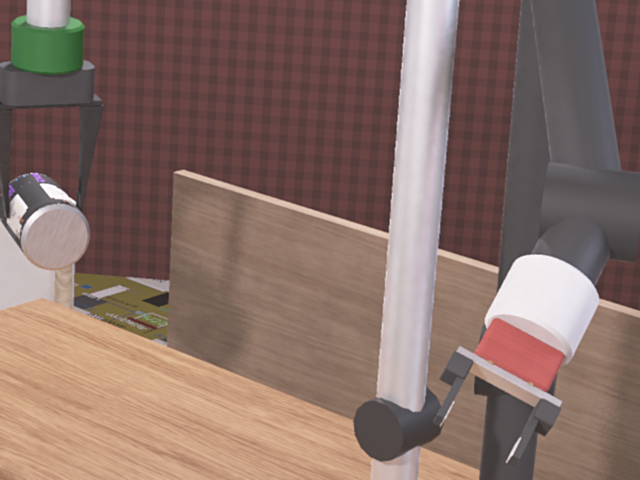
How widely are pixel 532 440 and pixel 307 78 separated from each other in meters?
2.945

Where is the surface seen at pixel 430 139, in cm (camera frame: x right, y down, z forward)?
(9.5, -8.7, 154.0)

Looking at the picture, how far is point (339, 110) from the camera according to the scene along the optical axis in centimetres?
465.5

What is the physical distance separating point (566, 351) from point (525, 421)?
1.403ft

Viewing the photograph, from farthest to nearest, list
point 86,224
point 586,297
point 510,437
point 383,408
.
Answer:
1. point 86,224
2. point 510,437
3. point 383,408
4. point 586,297

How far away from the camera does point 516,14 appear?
4547 millimetres

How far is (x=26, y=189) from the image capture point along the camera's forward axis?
6.244 ft

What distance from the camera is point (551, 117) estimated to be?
144.9cm

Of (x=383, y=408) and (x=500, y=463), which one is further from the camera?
(x=500, y=463)

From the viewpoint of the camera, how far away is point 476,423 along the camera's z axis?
7.579 feet

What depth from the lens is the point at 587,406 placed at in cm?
219.1

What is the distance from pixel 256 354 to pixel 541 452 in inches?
19.07

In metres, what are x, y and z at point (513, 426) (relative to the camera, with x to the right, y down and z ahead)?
(0.190, 0.183, 1.753)

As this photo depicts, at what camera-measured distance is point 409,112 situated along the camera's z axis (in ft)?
5.040

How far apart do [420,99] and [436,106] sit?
0.015 m

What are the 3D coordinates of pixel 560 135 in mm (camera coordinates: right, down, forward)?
(193, -84, 1431)

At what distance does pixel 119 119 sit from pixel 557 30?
10.841 feet

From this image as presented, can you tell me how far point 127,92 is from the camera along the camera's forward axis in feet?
15.357

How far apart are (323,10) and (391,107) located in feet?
1.011

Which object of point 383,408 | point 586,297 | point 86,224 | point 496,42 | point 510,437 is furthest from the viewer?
point 496,42

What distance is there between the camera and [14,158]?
15.610 feet

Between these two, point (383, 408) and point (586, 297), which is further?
point (383, 408)
